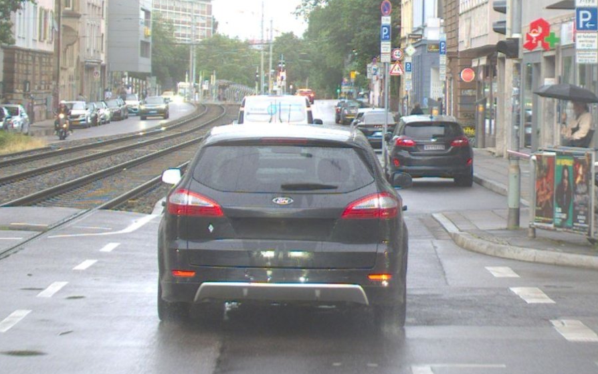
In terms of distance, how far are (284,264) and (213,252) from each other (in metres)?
0.50

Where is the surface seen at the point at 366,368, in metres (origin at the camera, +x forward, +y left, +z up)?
(15.24, -0.45, -1.20)

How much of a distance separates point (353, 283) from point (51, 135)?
59096 millimetres

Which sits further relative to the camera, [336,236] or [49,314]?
[49,314]

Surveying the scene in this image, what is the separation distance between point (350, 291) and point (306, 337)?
0.44 m

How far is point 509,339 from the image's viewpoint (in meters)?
15.9

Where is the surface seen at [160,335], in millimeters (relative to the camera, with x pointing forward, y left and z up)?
(15922, 958, -1020)

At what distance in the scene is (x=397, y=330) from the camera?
15.6 meters

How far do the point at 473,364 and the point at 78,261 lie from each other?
357 inches

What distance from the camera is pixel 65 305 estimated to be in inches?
722

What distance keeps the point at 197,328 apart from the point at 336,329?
95cm

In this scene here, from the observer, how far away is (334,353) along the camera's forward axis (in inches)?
616

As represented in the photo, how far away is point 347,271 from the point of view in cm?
1535

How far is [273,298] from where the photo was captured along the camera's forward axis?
50.5 ft

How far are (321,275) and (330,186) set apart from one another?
2.00ft

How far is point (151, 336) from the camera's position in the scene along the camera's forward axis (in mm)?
15574

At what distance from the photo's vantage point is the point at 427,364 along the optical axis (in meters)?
14.7

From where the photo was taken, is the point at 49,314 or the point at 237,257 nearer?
the point at 237,257

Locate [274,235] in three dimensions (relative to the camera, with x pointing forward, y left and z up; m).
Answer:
(15.43, 0.17, -0.33)

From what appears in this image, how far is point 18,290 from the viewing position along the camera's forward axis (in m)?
19.5
